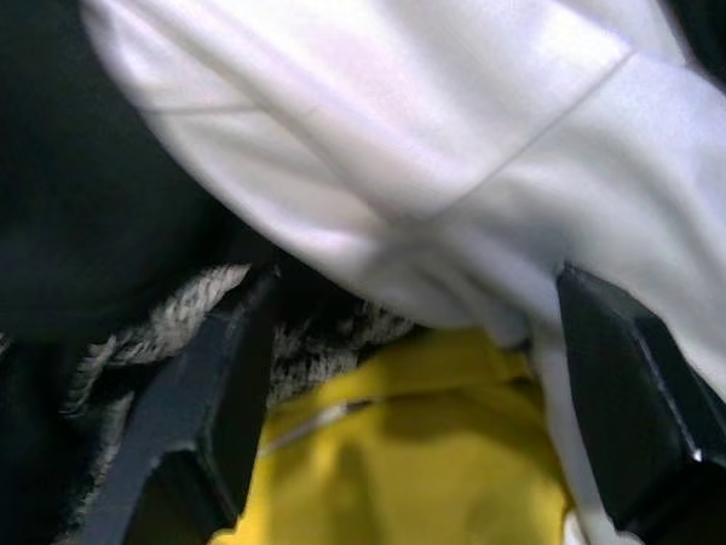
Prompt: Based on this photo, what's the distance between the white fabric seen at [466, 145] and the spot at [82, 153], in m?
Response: 0.074 metres

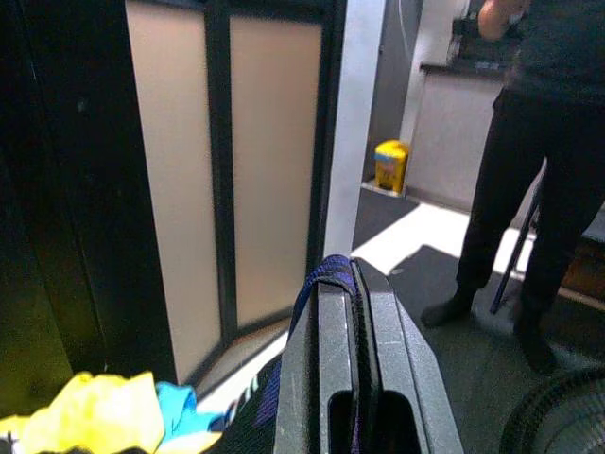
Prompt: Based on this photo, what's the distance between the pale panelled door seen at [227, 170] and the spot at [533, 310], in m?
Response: 0.979 metres

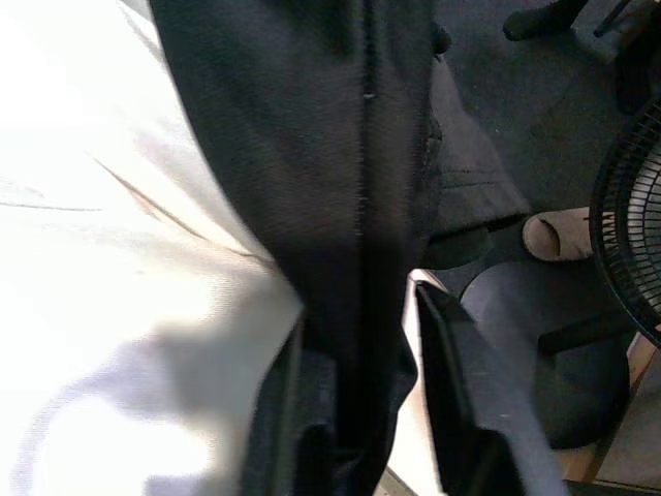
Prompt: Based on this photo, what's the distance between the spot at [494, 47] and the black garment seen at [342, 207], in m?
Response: 1.015 metres

